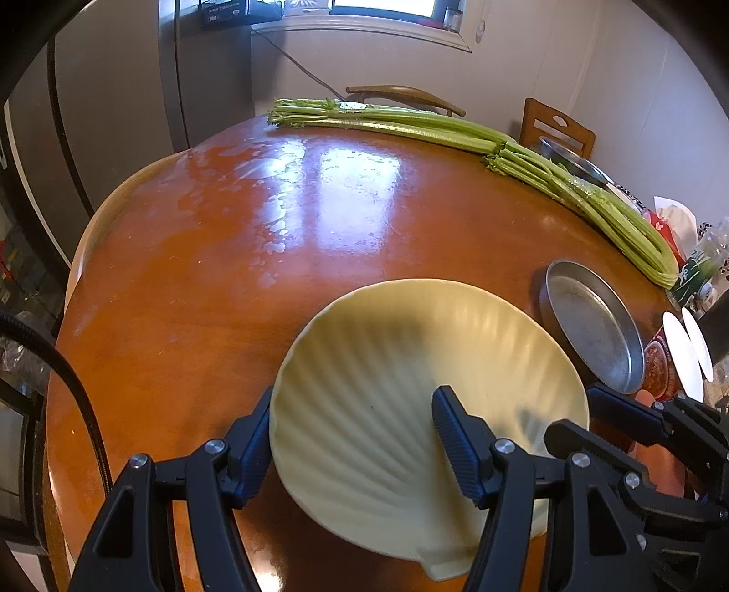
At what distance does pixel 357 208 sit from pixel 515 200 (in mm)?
223

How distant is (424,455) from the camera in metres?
0.119

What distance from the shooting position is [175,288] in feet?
0.555

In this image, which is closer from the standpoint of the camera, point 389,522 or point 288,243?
point 389,522

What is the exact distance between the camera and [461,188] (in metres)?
0.293

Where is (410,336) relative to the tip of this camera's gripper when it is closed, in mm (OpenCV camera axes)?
(26, -25, 18)

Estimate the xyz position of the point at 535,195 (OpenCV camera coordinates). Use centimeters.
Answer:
(26.1, -18.5, 33.3)

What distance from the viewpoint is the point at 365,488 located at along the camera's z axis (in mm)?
101

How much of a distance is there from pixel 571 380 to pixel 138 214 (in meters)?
0.398

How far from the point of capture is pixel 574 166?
0.339 metres

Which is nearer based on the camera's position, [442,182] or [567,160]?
[442,182]

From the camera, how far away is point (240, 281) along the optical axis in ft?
0.586

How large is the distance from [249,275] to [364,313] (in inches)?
3.70

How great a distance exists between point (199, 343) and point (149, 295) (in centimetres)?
6.7

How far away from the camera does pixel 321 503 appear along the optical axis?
0.276 feet

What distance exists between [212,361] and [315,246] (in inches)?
4.42

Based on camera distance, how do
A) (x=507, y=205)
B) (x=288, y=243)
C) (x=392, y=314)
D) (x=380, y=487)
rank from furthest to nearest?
(x=507, y=205) > (x=288, y=243) > (x=392, y=314) > (x=380, y=487)

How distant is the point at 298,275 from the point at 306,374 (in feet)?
0.297

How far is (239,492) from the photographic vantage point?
63 millimetres

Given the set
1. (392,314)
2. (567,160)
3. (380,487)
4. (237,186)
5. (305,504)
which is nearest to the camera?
(305,504)

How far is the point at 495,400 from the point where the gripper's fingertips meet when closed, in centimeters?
7.5

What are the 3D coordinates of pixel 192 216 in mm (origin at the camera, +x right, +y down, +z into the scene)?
(-160, -96, 216)

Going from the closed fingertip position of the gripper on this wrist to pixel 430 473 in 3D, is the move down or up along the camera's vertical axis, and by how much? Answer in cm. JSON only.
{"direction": "down", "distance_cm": 3.7}

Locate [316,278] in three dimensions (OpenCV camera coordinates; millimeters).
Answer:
(-31, -27, 187)

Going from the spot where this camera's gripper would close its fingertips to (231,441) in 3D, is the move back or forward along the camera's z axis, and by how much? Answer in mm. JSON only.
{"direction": "back", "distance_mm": 53}

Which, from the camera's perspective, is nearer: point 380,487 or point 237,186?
point 380,487

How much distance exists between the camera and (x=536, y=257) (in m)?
0.238
